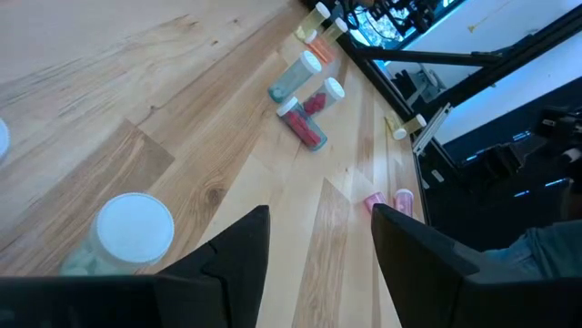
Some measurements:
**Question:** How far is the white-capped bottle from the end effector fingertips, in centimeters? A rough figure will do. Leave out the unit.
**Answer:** 7

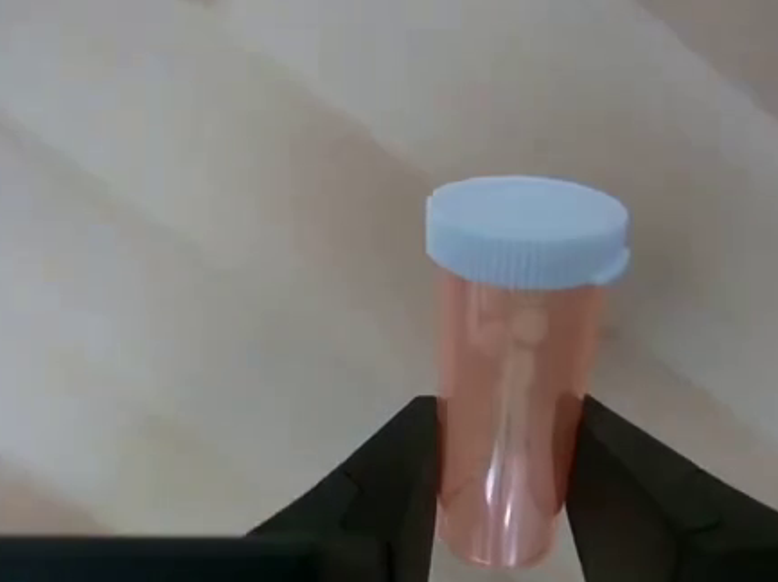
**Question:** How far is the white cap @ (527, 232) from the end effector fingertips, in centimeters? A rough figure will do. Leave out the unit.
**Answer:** 5

